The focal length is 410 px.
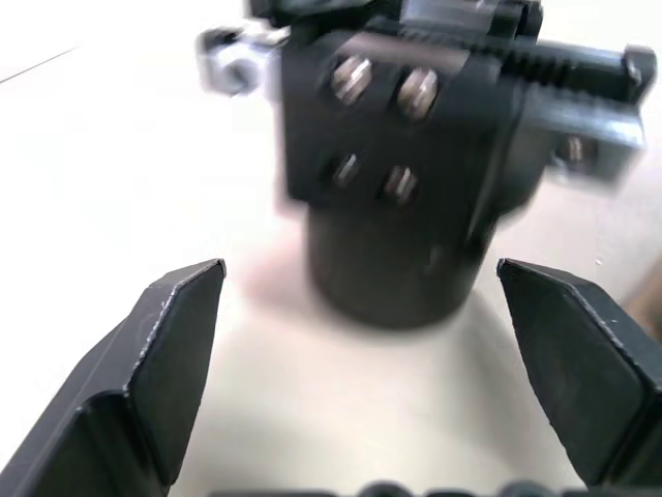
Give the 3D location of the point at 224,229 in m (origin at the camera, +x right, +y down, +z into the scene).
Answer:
(-0.034, -0.005, 0.131)

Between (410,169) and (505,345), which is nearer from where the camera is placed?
(410,169)

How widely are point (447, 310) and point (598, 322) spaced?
44 mm

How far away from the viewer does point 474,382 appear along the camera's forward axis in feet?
0.307

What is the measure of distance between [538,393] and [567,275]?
0.026 meters

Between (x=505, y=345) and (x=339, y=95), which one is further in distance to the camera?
(x=505, y=345)

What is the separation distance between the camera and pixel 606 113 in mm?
67

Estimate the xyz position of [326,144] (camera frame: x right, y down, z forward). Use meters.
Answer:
(-0.001, -0.017, 0.071)

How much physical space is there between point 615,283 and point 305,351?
9.2 centimetres

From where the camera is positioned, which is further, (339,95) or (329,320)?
(329,320)

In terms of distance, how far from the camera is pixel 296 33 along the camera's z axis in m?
0.077

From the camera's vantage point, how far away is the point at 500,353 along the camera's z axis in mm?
99

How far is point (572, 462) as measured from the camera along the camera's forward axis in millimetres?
70

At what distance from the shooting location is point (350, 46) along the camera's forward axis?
0.066m

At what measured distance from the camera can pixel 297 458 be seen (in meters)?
0.079

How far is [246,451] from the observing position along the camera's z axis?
7.7 centimetres

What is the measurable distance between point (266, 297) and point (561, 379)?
0.231 feet

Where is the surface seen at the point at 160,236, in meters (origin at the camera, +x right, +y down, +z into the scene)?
(-0.053, -0.002, 0.129)

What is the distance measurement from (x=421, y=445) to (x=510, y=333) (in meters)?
0.039

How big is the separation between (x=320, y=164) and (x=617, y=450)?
0.215 feet

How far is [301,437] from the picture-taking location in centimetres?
8.2
